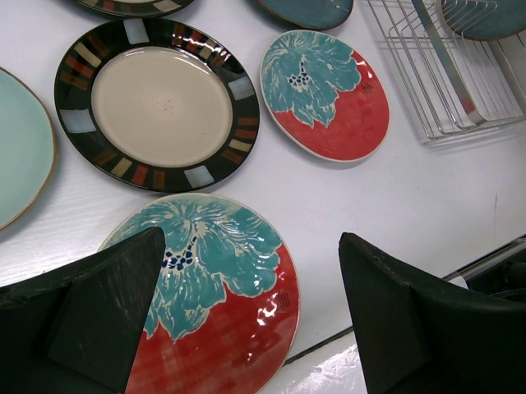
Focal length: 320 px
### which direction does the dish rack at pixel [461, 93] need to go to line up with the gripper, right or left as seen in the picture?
left

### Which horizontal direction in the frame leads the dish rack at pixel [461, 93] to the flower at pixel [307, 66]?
left

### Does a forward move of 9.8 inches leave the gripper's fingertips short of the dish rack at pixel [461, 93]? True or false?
True

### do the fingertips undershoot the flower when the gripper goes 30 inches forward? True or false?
False

